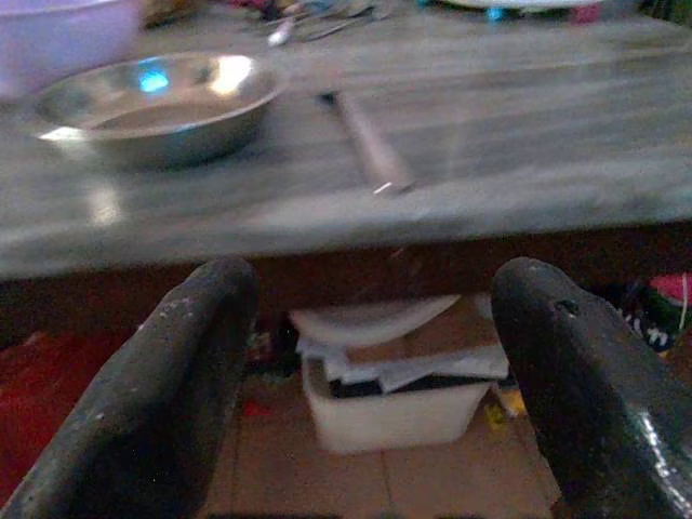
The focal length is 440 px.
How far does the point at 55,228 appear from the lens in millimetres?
196

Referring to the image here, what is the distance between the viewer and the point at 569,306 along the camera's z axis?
0.076m

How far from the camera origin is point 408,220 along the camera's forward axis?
20.4 centimetres

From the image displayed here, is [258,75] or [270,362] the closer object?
[258,75]

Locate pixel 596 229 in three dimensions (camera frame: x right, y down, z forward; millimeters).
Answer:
(124, -15, 222)

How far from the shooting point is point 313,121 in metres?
0.279

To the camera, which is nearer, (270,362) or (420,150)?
(420,150)

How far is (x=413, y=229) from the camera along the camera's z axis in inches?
8.12

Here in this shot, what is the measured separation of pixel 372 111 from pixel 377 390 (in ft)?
1.687

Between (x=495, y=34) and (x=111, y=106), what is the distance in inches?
15.58

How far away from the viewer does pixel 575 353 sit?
0.068 m

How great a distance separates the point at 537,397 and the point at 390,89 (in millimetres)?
294

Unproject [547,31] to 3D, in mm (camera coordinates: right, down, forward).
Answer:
(217, -250, 483)

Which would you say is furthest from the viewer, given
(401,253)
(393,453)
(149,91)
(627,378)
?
(393,453)

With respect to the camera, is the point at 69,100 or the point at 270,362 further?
the point at 270,362

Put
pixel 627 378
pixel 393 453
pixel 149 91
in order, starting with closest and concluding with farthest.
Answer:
pixel 627 378 → pixel 149 91 → pixel 393 453

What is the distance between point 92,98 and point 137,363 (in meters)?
0.260

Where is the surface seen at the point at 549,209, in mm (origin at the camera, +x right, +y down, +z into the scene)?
(97, -24, 214)

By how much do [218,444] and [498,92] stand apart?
1.084 feet

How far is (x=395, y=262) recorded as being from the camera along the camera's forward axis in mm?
217

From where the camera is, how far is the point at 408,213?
20.4 centimetres

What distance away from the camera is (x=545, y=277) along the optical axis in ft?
0.289

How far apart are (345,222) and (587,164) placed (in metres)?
0.142
